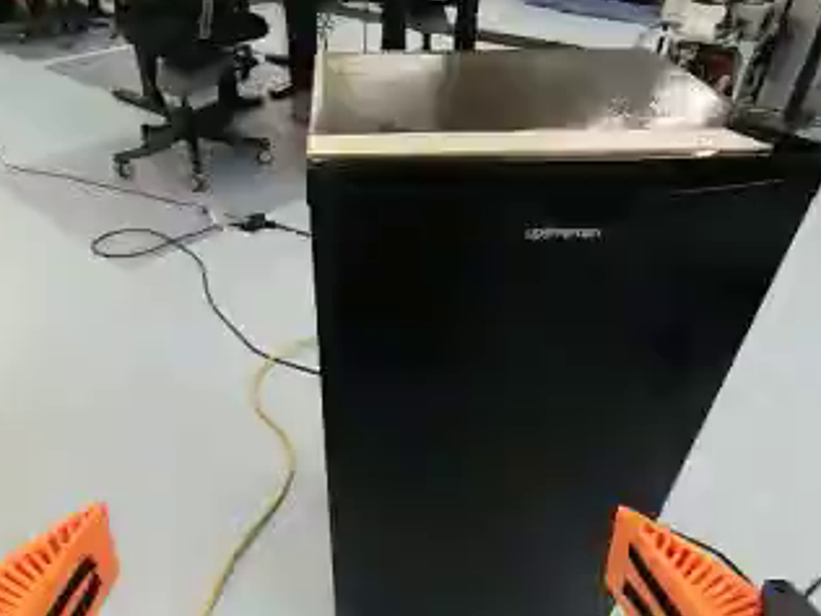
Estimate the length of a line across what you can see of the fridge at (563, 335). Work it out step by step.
Physical span ≈ 44.9 cm
Opposite edges: (318, 345), (749, 329)
Span in the image = √((749 - 318)² + (345 - 329)²) = 431 px
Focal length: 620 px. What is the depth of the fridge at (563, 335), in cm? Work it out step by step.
Distance from the camera = focal length × physical span / span in the image = 620 × 44.9 / 431 = 64.6 cm
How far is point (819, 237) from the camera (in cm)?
215.4
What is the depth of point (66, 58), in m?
4.086
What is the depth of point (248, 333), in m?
1.673
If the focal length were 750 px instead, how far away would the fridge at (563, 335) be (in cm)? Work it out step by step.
Distance from the camera = focal length × physical span / span in the image = 750 × 44.9 / 431 = 78.1 cm
